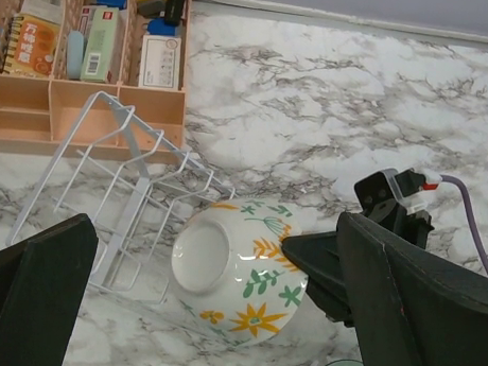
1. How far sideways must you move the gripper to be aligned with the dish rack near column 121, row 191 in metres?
Left 0.142 metres.
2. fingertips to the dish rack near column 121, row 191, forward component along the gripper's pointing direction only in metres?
0.250 metres.
